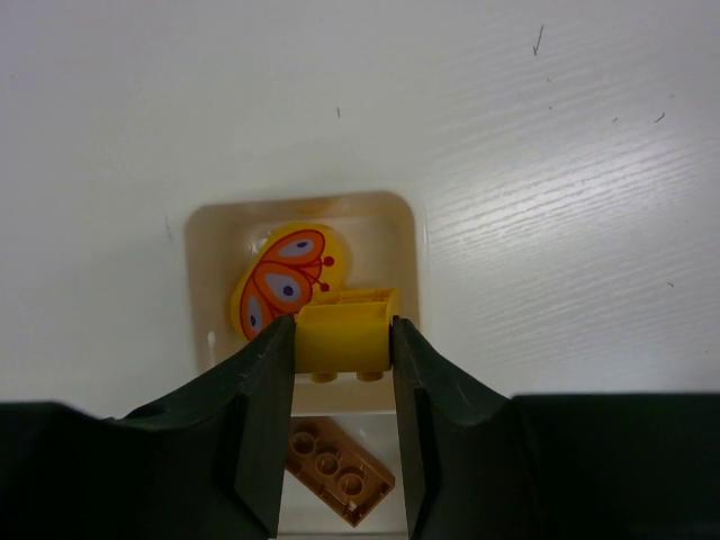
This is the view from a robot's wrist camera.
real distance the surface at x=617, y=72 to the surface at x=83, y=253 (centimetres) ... 28.7
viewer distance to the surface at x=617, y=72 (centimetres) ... 20.3
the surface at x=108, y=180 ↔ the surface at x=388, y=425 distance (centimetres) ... 19.7
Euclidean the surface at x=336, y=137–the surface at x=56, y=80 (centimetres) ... 15.4
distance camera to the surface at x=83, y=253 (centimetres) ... 24.0
